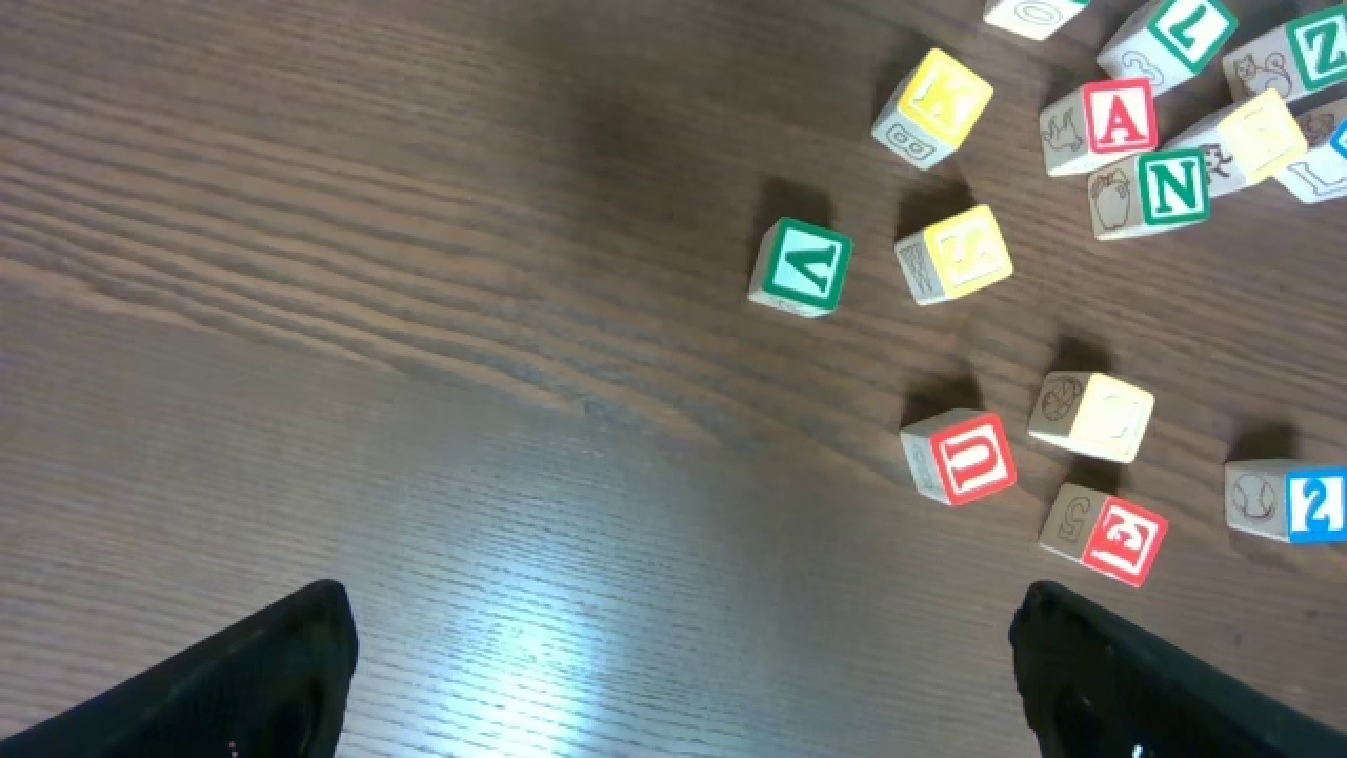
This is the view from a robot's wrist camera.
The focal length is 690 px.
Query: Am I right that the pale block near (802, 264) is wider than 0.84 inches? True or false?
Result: true
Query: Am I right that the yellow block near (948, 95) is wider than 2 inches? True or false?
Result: false
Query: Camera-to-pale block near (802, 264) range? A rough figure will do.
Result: 10 inches
